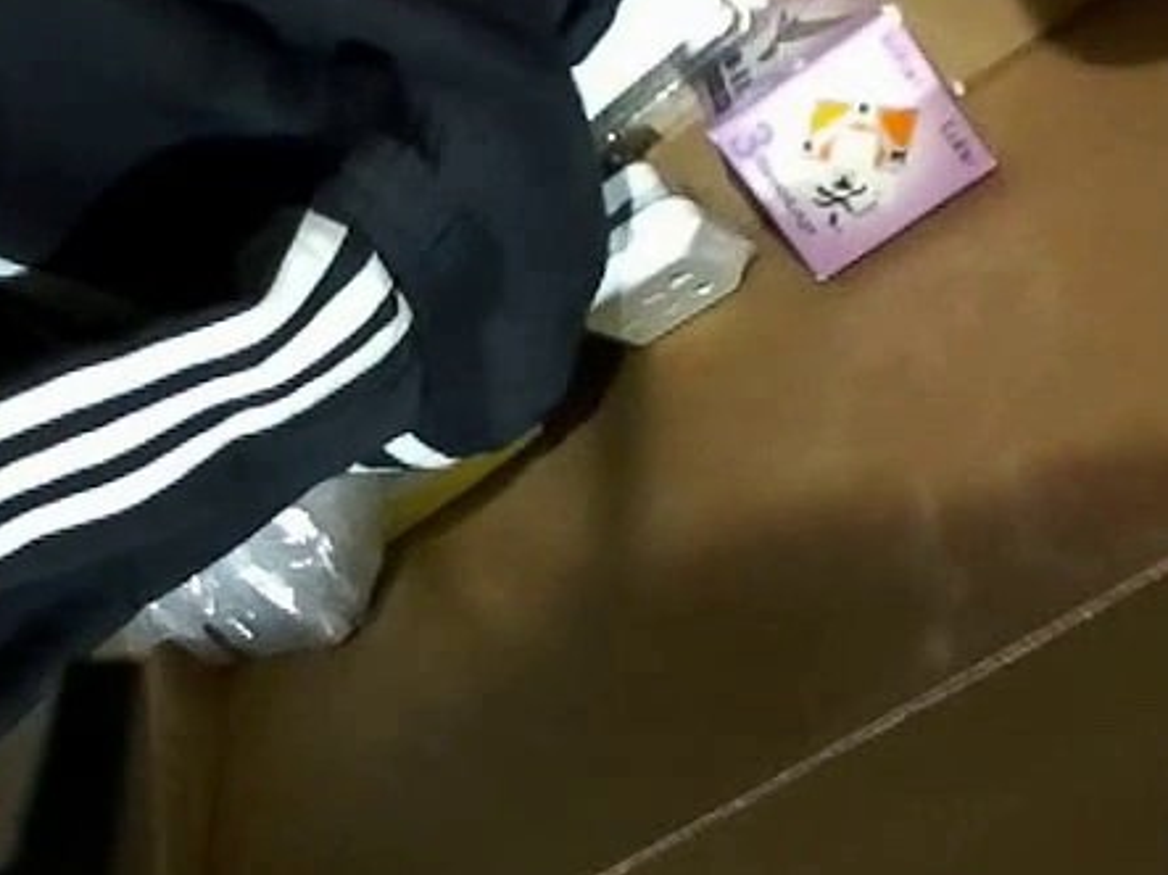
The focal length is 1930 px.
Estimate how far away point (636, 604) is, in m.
0.538
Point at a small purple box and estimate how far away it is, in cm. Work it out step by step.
Location: (847, 141)
Edges: (765, 15), (907, 227)
Size in the image = sqrt((907 - 765)^2 + (227 - 15)^2) = 255 px
Real size: about 7.7 cm
Distance = focal length * real size / size in the image = 1930 * 7.7 / 255 = 58.3 cm
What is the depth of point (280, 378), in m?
0.438
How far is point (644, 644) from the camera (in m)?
0.523
